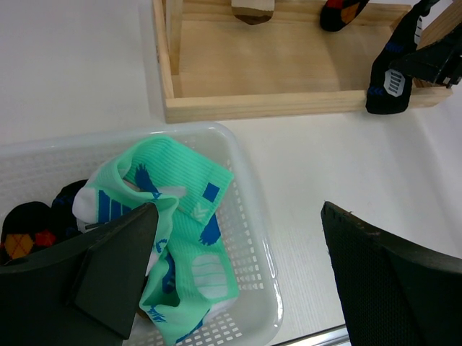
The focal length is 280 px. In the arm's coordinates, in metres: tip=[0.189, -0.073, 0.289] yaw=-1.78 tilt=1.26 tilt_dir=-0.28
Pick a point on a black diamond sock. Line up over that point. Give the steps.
Black diamond sock: pixel (22, 234)
Going straight down, the gripper lands at: (200, 253)
Error right in the image ~ -0.220 m
Error up in the image ~ 0.020 m
Image right, in the arm's axes = (cos(yaw), sin(yaw)) = (cos(-1.78), sin(-1.78)) = (-0.208, -0.978)
Image up, in the arm's axes = (-sin(yaw), cos(yaw)) = (0.978, -0.208)
Move = error right * image right + error up * image up = -0.220 * (-0.208, -0.978) + 0.020 * (0.978, -0.208) = (0.065, 0.211) m
Target = tip + move = (0.189, -0.073) + (0.065, 0.211) = (0.254, 0.138) m
Length of the move = sqrt(0.065**2 + 0.211**2) = 0.221 m
Lined up already (within 0.02 m)? 0.221 >= 0.02, so no
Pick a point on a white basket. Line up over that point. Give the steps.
White basket: pixel (254, 216)
Going straight down, the gripper lands at: (200, 253)
Error right in the image ~ 0.059 m
Error up in the image ~ 0.041 m
Image right, in the arm's axes = (cos(yaw), sin(yaw)) = (cos(-1.78), sin(-1.78)) = (-0.208, -0.978)
Image up, in the arm's axes = (-sin(yaw), cos(yaw)) = (0.978, -0.208)
Move = error right * image right + error up * image up = 0.059 * (-0.208, -0.978) + 0.041 * (0.978, -0.208) = (0.028, -0.066) m
Target = tip + move = (0.189, -0.073) + (0.028, -0.066) = (0.217, -0.139) m
Length of the move = sqrt(0.028**2 + (-0.066)**2) = 0.072 m
Lined up already (within 0.02 m)? 0.072 >= 0.02, so no
